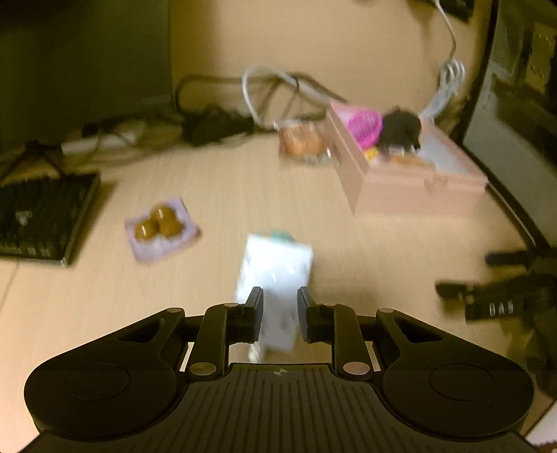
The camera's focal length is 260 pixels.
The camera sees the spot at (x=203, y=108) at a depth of 42 centimetres.
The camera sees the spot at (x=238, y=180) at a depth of 32 centimetres.
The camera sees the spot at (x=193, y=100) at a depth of 40 centimetres.
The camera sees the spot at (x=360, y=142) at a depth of 36 centimetres.
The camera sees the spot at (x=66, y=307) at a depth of 18 centimetres.
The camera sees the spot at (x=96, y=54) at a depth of 20 centimetres.
